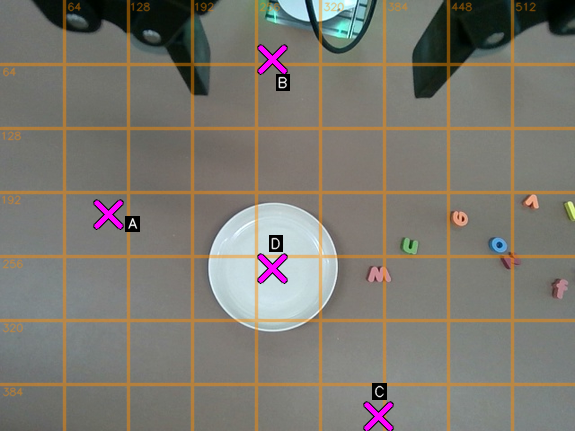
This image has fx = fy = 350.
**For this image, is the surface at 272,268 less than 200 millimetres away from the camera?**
No.

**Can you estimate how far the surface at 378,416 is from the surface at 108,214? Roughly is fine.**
Looks like 526 millimetres.

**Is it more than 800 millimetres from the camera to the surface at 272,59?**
No.

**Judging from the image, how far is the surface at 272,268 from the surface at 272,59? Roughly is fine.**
roughly 401 millimetres

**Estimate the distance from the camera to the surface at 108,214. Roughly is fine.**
Approximately 573 millimetres.

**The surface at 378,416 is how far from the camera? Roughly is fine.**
The depth is 503 millimetres.

